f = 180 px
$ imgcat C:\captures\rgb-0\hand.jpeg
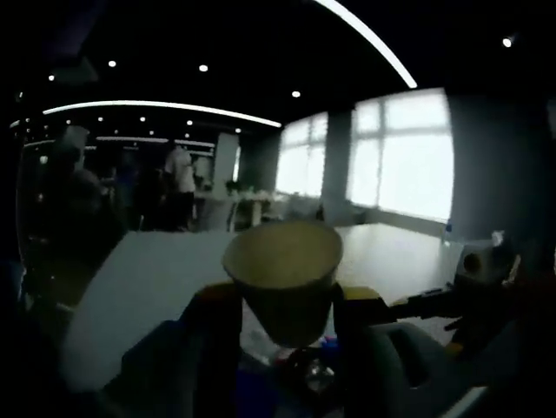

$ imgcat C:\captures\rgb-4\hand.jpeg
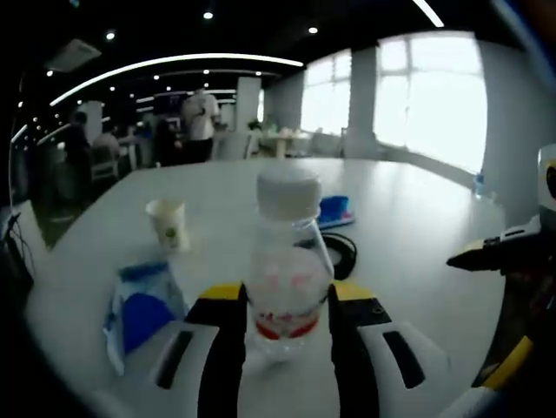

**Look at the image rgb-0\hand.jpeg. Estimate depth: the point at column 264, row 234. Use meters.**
0.11 metres

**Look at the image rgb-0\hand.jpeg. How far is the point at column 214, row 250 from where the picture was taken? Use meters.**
0.75 metres

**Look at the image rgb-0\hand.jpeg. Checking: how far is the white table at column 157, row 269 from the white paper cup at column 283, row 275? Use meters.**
0.61 metres

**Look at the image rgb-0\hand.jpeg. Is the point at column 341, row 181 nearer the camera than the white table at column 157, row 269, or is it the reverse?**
the white table at column 157, row 269

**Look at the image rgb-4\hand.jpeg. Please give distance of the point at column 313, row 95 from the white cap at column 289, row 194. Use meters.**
4.33 metres

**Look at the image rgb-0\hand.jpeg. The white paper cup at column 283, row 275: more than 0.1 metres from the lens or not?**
no

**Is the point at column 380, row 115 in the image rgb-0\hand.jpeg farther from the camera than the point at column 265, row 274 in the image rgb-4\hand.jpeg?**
yes

